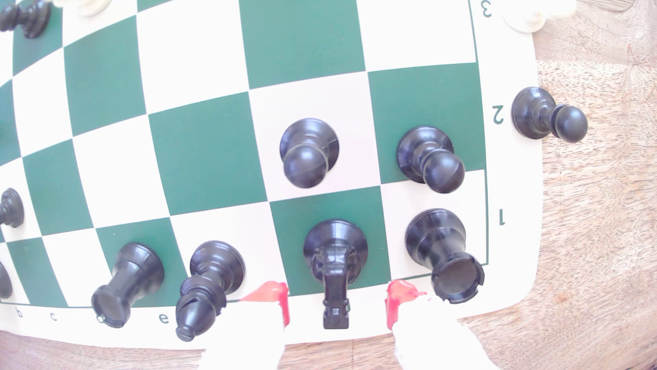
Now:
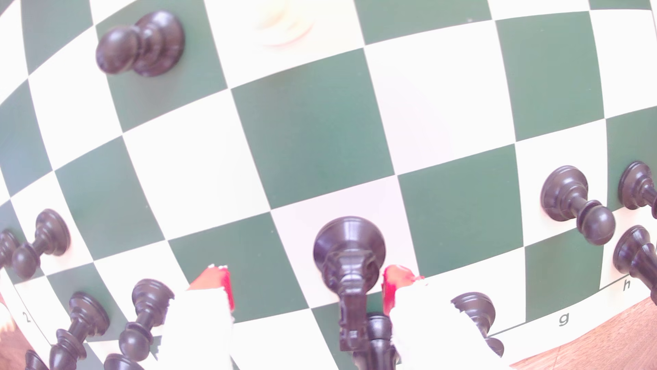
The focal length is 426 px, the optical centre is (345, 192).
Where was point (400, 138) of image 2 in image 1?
[149, 84]
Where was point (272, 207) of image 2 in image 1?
[72, 137]
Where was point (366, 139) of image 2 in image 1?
[127, 85]
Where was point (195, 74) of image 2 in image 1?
[47, 39]
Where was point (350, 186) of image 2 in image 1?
[116, 123]
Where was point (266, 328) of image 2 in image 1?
[70, 243]
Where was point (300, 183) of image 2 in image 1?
[88, 119]
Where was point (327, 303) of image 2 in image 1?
[105, 227]
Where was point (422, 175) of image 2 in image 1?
[164, 117]
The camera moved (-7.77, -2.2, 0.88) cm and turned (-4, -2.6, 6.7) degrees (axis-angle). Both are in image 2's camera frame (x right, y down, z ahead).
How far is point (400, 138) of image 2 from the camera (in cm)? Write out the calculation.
Match in image 1: (149, 84)
Lens distortion: too large to triangulate
Depth by eye: about 11.3 cm
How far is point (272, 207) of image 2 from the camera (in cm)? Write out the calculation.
Match in image 1: (72, 137)
Lens distortion: too large to triangulate
Depth by eye: about 11.9 cm
